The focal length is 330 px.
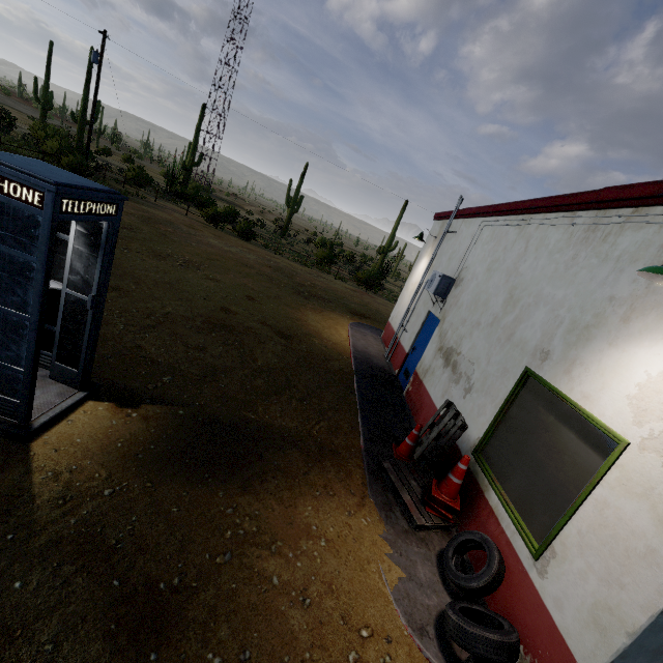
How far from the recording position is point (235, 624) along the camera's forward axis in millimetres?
2814

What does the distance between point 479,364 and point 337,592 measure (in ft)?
13.6

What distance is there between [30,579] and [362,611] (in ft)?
9.42

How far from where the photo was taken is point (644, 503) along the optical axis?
2762 mm

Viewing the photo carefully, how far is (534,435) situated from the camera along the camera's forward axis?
4199 millimetres

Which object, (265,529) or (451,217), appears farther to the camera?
(451,217)

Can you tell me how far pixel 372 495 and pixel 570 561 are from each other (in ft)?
7.87

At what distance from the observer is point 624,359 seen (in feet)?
11.1

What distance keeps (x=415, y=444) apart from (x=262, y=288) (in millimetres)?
9172

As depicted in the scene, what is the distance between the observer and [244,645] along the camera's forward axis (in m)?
2.69

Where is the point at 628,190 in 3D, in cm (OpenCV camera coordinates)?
(359, -171, 401)

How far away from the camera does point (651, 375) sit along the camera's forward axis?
3082mm

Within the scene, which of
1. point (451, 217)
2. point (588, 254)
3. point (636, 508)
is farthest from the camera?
point (451, 217)

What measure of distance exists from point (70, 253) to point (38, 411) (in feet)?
6.05

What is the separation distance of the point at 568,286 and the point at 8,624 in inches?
254

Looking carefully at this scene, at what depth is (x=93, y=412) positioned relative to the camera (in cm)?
428

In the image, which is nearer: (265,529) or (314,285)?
(265,529)

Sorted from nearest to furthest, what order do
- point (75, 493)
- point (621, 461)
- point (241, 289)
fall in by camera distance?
point (621, 461) < point (75, 493) < point (241, 289)

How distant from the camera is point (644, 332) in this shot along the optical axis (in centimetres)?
328

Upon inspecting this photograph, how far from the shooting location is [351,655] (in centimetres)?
293

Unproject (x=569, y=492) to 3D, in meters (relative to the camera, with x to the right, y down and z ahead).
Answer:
(2.50, 1.69, 3.48)

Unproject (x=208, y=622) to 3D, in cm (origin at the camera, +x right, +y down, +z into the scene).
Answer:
(-102, 242, 276)

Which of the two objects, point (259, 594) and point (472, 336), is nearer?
point (259, 594)
